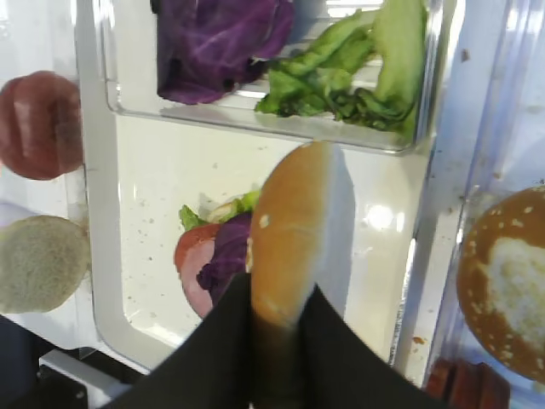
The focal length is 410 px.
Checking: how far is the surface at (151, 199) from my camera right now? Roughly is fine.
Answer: Approx. 336 millimeters
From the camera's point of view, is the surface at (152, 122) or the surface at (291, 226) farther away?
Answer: The surface at (152, 122)
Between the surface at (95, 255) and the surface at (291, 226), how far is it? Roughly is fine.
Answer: Approx. 303 millimeters
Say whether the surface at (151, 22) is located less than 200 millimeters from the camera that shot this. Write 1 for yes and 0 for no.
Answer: 0
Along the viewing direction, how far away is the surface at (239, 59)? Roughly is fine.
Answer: Approx. 236 millimeters
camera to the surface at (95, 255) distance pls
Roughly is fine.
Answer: Approx. 353 millimeters
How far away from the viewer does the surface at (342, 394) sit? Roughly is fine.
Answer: Approx. 64 millimeters
